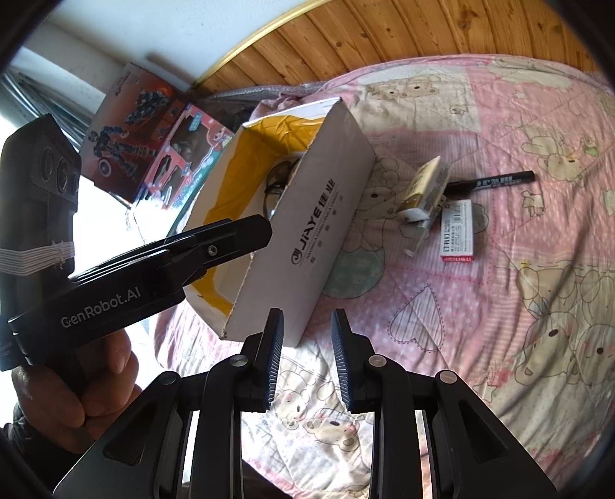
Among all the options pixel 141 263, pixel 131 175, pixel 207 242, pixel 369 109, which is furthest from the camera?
pixel 131 175

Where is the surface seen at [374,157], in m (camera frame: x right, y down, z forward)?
(0.107, -0.148, 0.330)

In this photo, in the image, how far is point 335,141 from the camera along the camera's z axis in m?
0.254

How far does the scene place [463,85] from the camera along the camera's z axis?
0.271 metres

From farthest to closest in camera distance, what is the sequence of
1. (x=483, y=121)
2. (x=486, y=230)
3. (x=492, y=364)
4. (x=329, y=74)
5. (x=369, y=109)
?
(x=329, y=74) > (x=369, y=109) > (x=483, y=121) > (x=486, y=230) > (x=492, y=364)

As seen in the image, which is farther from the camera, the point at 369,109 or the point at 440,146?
the point at 369,109

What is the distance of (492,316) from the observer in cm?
17.5

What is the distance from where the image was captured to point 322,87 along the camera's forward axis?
509 mm

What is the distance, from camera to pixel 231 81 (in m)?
0.567

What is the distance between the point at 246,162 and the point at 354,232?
25.4cm

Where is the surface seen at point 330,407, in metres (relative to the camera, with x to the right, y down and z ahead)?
(0.030, 0.179, 0.234)

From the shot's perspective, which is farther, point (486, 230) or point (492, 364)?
point (486, 230)

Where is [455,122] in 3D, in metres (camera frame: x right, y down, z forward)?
(0.231, -0.202, 0.266)

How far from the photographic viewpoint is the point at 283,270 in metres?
0.244

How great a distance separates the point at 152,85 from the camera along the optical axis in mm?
514

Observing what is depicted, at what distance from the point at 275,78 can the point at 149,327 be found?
0.826 meters

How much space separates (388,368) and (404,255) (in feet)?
0.681

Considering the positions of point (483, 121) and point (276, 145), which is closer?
point (483, 121)

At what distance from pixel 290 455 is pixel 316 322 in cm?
19.2

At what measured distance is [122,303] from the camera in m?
0.058

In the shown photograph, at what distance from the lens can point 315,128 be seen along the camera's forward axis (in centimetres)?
33.2

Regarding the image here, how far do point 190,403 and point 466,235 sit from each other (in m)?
0.261

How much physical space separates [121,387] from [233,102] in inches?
30.90
